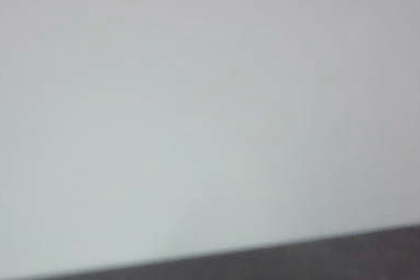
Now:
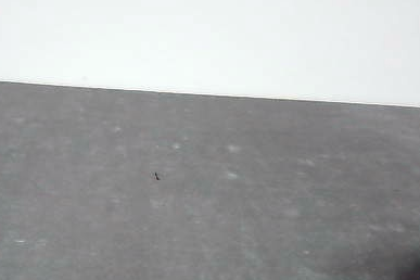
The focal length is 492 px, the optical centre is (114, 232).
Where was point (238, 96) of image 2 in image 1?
[193, 257]
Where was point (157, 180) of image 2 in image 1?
out of view
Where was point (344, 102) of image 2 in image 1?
[287, 245]
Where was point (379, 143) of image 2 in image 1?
out of view
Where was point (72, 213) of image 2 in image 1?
out of view
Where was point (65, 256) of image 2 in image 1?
out of view
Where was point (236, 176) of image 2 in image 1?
out of view
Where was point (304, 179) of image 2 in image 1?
out of view
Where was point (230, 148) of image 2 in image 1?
out of view
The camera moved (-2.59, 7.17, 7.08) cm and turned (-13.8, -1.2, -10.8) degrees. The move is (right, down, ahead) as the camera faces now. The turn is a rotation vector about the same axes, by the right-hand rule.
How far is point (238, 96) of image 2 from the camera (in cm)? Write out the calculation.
Match in image 1: (193, 257)
Lens distortion: small
Without the rotation = (193, 257) rotated by (13.8, 1.2, 10.8) degrees = (210, 154)
Disparity in y = 154 - 96 = 58 px
Pixels from centre = 154 - 232 = -78 px
Depth = (focal length × move down - pixels from centre × move ahead) / disparity = (492 × 7.17 - (-78) × 7.08) / 58 = (3527.64 - (-552.24)) / 58 = 4079.88 / 58 = 70.3 cm
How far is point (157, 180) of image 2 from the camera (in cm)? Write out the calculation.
Match in image 1: out of view, so can't triangulate
Estimated depth ≈ 46.7 cm
